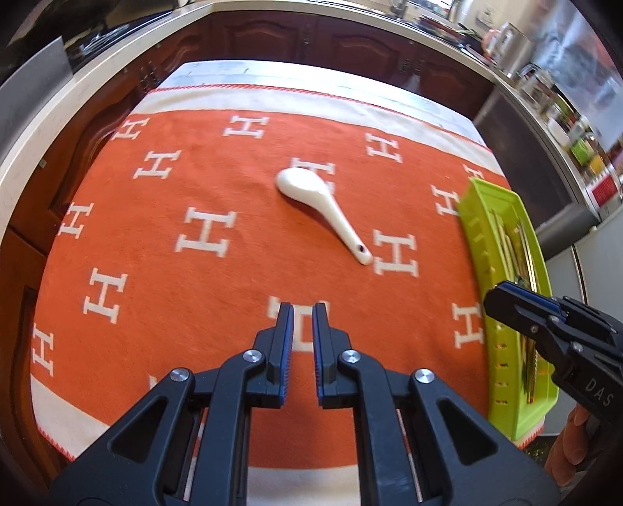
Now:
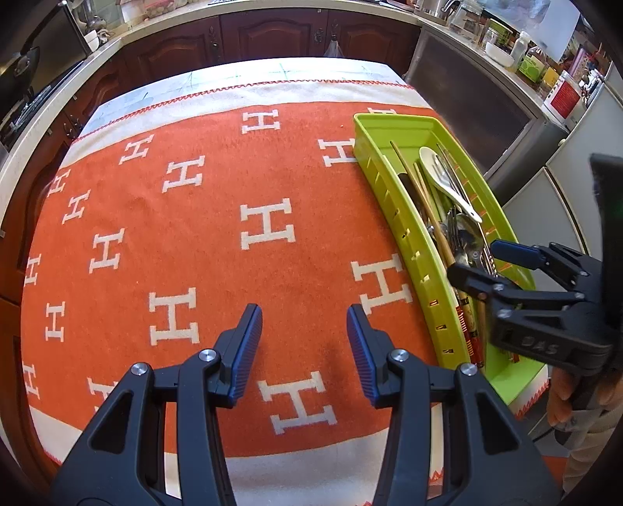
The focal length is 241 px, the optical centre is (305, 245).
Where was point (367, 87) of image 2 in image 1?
[461, 142]
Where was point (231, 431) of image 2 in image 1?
[335, 444]
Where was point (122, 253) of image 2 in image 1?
[232, 241]
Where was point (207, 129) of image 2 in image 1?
[331, 136]
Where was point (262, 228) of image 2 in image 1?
[392, 257]
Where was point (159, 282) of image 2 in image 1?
[283, 287]
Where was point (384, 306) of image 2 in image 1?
[467, 344]
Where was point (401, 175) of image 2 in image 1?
[499, 241]
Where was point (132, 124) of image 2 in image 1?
[236, 96]
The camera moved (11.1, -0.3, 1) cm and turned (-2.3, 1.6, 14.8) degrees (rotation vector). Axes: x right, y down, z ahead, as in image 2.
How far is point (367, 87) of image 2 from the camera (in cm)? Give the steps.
Match in image 1: (461, 142)
Lens distortion: too large to triangulate
Depth by eye ≈ 33.0 cm
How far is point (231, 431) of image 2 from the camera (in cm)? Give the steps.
Match in image 1: (335, 444)
Lens distortion: too large to triangulate
Depth by eye ≈ 13.2 cm
